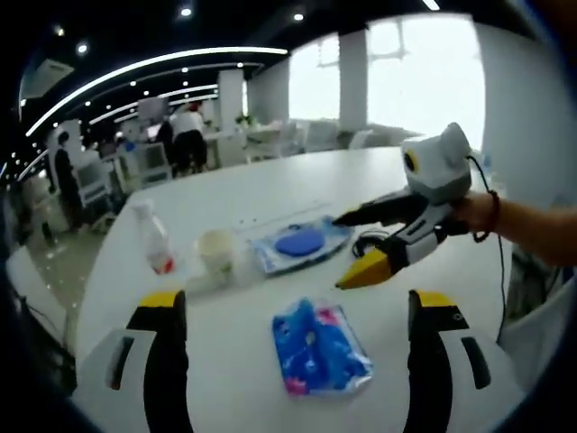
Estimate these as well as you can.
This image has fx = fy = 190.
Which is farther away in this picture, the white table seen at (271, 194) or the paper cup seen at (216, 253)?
Between the white table seen at (271, 194) and the paper cup seen at (216, 253), the object deeper in the scene is the white table.
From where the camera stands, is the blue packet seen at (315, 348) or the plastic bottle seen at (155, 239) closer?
Of the blue packet seen at (315, 348) and the plastic bottle seen at (155, 239), the camera is closer to the blue packet.
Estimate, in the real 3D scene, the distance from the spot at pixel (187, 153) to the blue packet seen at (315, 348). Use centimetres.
Measured in 3D, the distance from the spot at pixel (187, 153) to the blue packet seen at (315, 348) is 218.8 centimeters.
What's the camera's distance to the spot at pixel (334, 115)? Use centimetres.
The spot at pixel (334, 115) has a depth from the camera of 312.2 centimeters.
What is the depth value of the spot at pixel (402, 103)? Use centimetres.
The spot at pixel (402, 103) appears at a camera distance of 192.5 centimeters.
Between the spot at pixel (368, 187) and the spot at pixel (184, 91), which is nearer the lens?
Out of the spot at pixel (184, 91) and the spot at pixel (368, 187), closest to the camera is the spot at pixel (368, 187).
